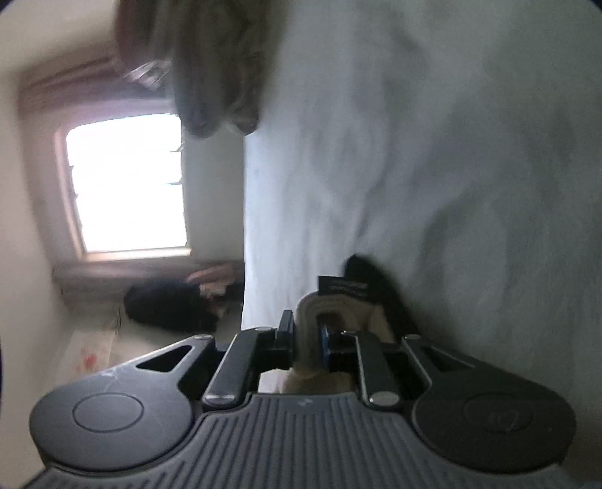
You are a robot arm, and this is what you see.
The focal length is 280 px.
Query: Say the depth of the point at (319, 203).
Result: around 27.1 cm
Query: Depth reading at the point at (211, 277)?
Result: around 257.6 cm
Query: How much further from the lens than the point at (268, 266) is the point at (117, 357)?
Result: around 142.7 cm
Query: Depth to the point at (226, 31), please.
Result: around 57.1 cm
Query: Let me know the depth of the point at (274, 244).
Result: around 54.0 cm
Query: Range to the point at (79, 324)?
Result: around 223.1 cm
